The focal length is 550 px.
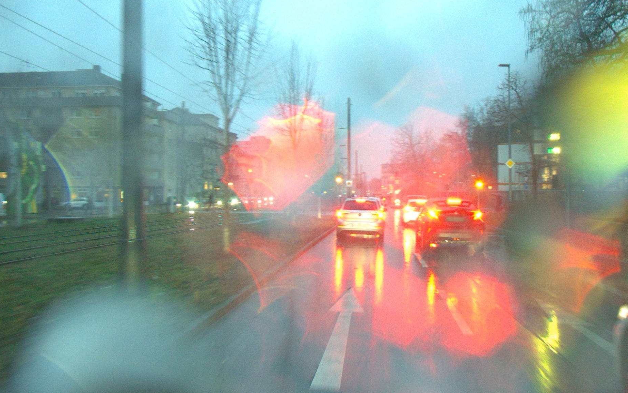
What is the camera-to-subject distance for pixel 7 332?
5.54 m

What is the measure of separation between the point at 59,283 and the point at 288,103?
15.0 meters

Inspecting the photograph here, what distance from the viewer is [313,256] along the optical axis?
13625 millimetres

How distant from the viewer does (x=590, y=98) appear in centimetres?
2240

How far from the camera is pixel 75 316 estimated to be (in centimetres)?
639

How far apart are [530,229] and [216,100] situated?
15897 millimetres

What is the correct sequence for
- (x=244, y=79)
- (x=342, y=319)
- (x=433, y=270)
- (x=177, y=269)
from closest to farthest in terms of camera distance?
(x=342, y=319), (x=177, y=269), (x=244, y=79), (x=433, y=270)

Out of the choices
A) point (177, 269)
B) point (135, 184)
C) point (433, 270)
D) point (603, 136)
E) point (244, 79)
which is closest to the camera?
point (135, 184)

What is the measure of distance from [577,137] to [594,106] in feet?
4.44

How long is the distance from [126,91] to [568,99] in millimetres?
20353

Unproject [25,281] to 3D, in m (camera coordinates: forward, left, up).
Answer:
(9.24, 4.82, -1.35)

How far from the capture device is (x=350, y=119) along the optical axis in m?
49.3

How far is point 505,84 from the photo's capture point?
908 inches

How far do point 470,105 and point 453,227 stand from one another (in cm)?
1021

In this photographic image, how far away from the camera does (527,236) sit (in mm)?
23234

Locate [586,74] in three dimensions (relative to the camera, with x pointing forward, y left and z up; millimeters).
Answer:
(22335, -11140, 4760)

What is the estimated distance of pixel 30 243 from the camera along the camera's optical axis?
16735mm

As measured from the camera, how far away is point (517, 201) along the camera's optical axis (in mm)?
23174

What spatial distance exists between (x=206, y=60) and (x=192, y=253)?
437cm

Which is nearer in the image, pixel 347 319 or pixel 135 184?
pixel 347 319

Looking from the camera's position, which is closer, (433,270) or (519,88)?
(433,270)

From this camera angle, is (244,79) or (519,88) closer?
(244,79)

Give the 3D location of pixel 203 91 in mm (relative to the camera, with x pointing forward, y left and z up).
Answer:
(13093, 2623, 2382)
